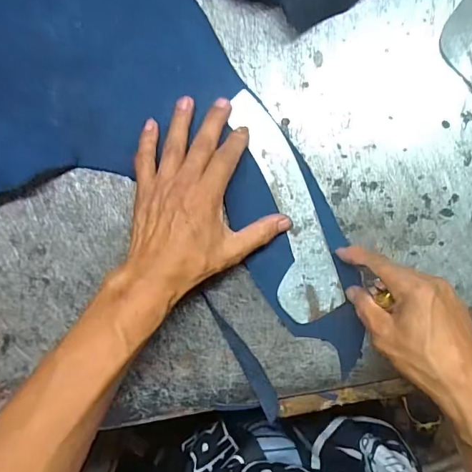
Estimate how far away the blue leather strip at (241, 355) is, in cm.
38.7
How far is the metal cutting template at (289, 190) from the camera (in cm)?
38.1
